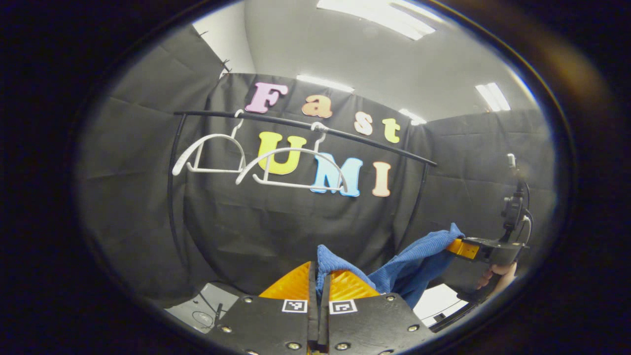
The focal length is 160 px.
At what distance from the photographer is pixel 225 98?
3.024ft

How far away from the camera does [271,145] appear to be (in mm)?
1055

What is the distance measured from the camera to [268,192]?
983 mm

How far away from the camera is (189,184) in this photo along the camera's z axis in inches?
31.12

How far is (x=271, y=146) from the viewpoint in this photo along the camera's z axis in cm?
105.5

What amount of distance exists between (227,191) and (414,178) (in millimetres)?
1413

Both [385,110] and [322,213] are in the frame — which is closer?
[322,213]

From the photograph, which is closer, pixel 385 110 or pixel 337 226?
pixel 337 226

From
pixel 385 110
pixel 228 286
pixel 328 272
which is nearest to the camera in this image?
pixel 328 272

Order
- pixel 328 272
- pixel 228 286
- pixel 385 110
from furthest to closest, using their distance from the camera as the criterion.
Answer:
pixel 385 110 → pixel 228 286 → pixel 328 272

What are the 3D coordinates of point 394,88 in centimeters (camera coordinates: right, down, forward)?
(158.0, -210.4, 236.7)

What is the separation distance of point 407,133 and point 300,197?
3.955 ft

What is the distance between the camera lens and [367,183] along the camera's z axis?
3.849ft

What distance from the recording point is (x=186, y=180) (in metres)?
0.780

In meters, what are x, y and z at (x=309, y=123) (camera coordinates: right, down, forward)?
(-0.050, -0.494, 1.134)

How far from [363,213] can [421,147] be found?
2.740 ft

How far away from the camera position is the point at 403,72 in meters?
1.797

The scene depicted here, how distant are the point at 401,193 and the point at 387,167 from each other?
29.0cm

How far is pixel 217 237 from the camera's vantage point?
2.839 feet

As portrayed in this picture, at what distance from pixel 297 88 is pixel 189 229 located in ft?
4.931

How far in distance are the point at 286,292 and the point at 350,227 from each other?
113.9cm

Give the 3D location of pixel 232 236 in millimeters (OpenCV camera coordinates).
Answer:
(-566, 436, 895)

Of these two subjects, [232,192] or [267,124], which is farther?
[267,124]
